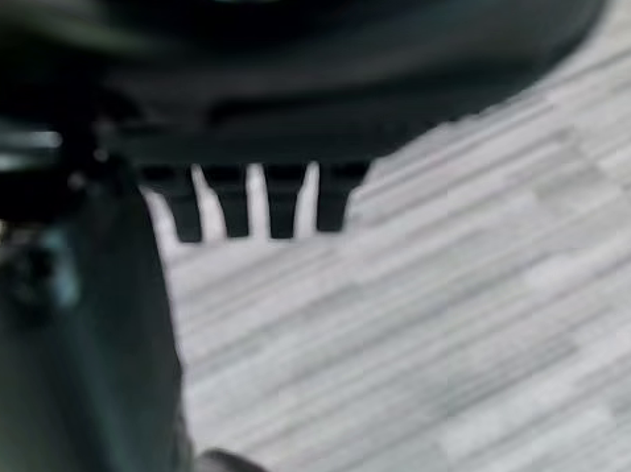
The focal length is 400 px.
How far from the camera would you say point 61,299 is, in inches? 2.5 in.
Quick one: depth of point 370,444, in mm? 598 mm.
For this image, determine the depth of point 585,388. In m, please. 0.627 m.
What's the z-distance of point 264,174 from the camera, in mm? 114 mm.
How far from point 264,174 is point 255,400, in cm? 58.7 cm.
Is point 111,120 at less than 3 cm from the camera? No.
